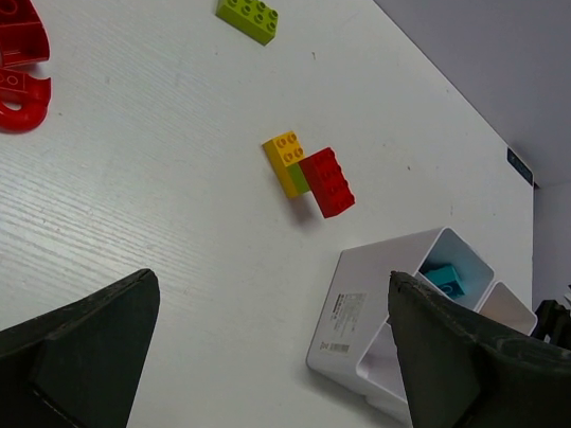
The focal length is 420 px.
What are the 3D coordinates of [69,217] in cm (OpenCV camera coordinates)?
(-16.4, 0.3, 31.5)

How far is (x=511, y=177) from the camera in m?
0.79

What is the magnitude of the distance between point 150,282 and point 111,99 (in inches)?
10.34

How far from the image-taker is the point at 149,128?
14.54 inches

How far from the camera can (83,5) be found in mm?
355

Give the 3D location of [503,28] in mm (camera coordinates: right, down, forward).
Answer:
(316, -269, 608)

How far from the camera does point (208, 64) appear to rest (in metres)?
0.42

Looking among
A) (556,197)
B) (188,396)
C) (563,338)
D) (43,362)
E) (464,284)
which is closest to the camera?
(43,362)

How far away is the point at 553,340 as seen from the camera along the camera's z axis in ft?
1.83

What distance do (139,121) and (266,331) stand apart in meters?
0.23

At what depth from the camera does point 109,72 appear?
1.172ft

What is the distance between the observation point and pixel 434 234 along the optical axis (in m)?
0.38

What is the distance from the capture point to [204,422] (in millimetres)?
344

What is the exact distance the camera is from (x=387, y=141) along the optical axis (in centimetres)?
57.5

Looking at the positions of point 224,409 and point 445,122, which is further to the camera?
point 445,122

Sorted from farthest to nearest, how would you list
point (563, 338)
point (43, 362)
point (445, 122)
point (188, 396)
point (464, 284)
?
point (445, 122)
point (563, 338)
point (464, 284)
point (188, 396)
point (43, 362)

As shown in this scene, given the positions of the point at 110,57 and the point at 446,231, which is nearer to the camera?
the point at 110,57

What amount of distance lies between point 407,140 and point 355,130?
10.8cm

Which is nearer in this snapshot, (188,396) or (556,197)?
(188,396)

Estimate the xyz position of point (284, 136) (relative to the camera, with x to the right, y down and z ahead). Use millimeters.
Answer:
(-1, -81, 437)

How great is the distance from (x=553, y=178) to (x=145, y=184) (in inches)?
33.90

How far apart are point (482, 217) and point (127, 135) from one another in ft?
1.91

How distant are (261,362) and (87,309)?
0.31 m
